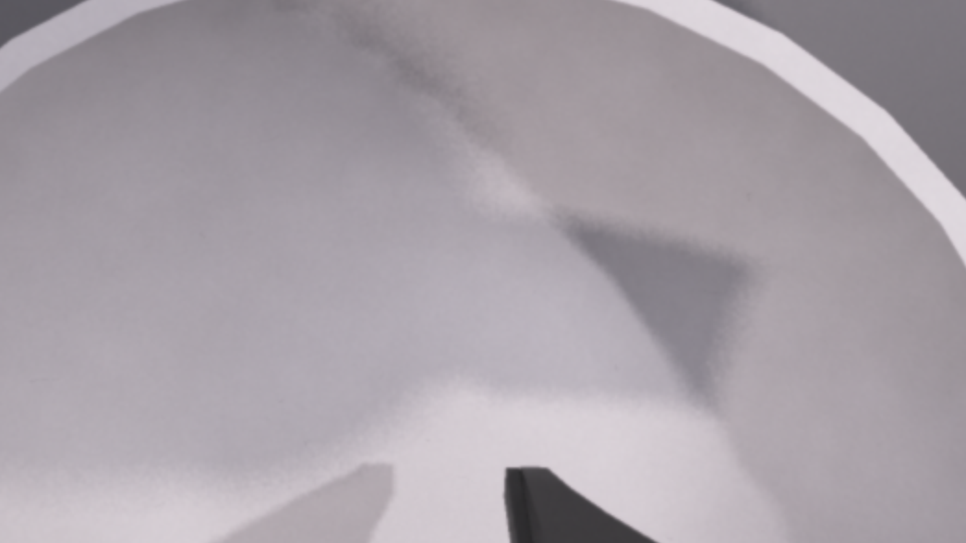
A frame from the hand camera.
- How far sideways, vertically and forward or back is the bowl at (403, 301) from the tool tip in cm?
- right: 2.1 centimetres / up: 1.0 centimetres / forward: 2.6 centimetres
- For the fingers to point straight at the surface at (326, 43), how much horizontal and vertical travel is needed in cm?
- right: 1.3 centimetres / up: 4.9 centimetres
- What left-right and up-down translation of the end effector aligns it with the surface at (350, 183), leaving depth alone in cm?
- right: 1.4 centimetres / up: 2.8 centimetres
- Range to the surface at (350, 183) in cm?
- 12.1 centimetres
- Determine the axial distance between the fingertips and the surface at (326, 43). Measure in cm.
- 0.9 centimetres
